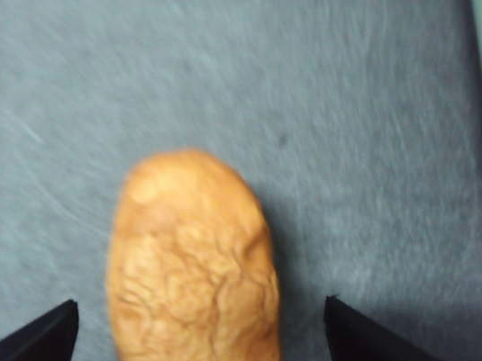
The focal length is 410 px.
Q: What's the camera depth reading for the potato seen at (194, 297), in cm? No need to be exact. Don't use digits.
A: Eleven centimetres.
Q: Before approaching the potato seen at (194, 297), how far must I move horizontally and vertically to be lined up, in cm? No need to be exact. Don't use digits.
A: Left by zero centimetres, then up by one centimetre.
